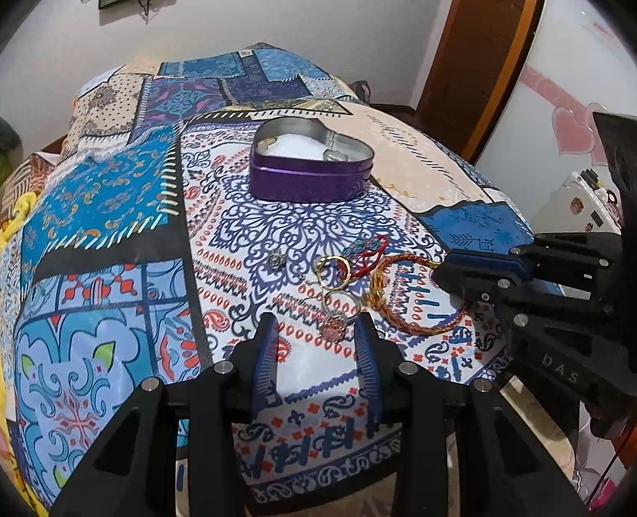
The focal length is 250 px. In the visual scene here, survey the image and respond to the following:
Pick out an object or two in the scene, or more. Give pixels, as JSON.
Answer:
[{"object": "gold ring", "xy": [332, 271]}, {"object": "pink-stoned ring", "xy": [333, 330]}]

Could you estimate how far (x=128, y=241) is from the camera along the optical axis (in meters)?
0.139

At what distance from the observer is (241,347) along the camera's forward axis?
91 millimetres

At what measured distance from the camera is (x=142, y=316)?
0.371ft

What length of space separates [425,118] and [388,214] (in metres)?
2.136

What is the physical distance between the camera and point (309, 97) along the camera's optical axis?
1.506ft

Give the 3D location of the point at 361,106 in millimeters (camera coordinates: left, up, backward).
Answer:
(-75, 266, -381)

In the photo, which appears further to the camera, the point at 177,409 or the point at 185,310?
the point at 185,310

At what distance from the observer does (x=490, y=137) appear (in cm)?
88.5

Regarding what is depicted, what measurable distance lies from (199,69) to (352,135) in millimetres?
603

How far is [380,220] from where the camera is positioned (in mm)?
174

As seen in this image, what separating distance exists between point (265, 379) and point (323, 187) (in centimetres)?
13.2

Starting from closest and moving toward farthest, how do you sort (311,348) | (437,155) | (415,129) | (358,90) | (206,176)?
1. (311,348)
2. (206,176)
3. (437,155)
4. (415,129)
5. (358,90)

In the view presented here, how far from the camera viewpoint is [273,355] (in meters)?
0.104

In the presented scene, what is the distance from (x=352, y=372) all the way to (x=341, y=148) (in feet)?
0.583

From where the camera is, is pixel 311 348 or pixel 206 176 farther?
pixel 206 176

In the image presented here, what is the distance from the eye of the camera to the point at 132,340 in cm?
10.3

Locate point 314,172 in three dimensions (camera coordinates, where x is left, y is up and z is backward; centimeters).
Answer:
(0.2, 5.7, -16.3)
